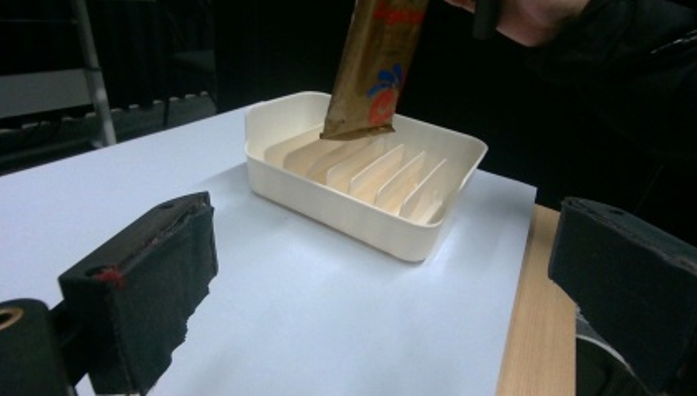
Question: Which one's nearer, the spot at pixel (474,216) or the tray near (355,219)?
Answer: The tray near (355,219)

Question: How much deeper does the spot at pixel (196,43) sit in the image than the spot at pixel (283,169)?
Answer: 1.995 meters

Question: By what amount is the spot at pixel (101,63) deeper than the spot at pixel (509,265)?
Answer: 1.649 meters

